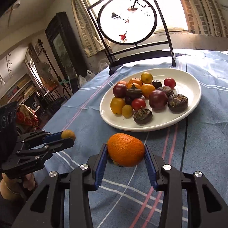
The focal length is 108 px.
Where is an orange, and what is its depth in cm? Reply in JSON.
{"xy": [125, 151], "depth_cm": 10.7}
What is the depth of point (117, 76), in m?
0.45
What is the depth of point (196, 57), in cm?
39.9
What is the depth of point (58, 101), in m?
2.73
